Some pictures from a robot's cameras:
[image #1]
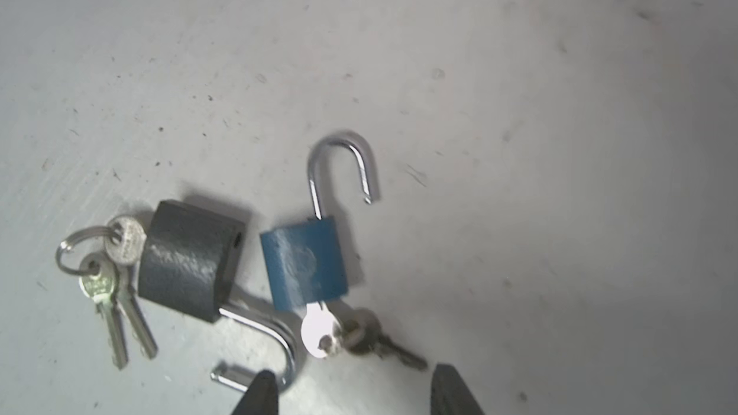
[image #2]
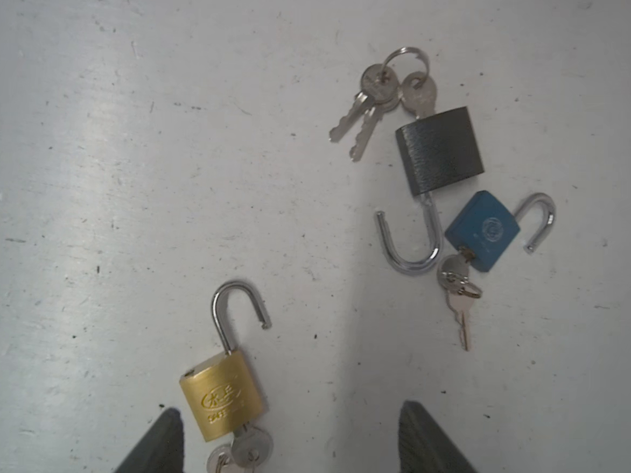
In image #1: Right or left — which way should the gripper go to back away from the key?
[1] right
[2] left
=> 1
